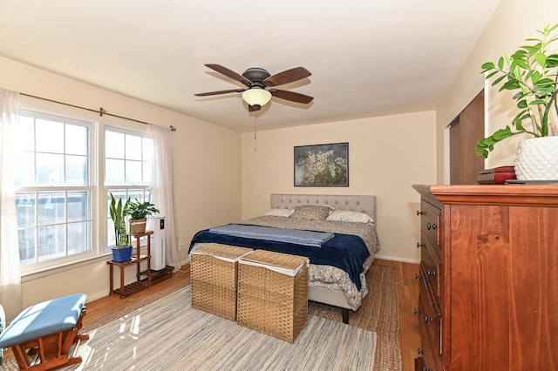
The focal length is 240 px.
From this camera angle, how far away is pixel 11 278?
220 cm

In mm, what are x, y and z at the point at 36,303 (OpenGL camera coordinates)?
(-2476, -1205, -2420)

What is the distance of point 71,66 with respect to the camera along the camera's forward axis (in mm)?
2389

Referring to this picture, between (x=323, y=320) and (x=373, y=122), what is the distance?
11.0ft

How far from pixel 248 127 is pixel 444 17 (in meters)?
3.79

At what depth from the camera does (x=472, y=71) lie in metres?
2.10

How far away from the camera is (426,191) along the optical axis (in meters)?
1.03

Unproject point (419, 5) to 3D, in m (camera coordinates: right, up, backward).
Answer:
(0.93, 1.19, -1.56)

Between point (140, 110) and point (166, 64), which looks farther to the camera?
point (140, 110)

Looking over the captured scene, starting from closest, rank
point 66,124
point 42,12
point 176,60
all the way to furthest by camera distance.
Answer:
point 42,12
point 176,60
point 66,124

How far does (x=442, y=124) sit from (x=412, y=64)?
144 centimetres

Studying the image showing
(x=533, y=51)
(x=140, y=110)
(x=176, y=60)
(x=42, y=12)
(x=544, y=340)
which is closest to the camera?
(x=544, y=340)

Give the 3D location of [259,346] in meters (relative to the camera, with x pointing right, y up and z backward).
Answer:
(-0.17, -1.38, -2.04)

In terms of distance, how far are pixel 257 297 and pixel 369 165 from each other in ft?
10.3

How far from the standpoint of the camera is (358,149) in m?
4.40

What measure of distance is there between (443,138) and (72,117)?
15.2 feet

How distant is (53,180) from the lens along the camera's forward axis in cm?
263

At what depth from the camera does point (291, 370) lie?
1.77 metres

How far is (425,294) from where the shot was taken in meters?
1.35

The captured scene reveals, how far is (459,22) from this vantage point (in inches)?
67.8

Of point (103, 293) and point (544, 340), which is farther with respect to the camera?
point (103, 293)

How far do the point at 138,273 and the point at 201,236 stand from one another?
110cm

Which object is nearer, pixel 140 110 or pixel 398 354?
pixel 398 354
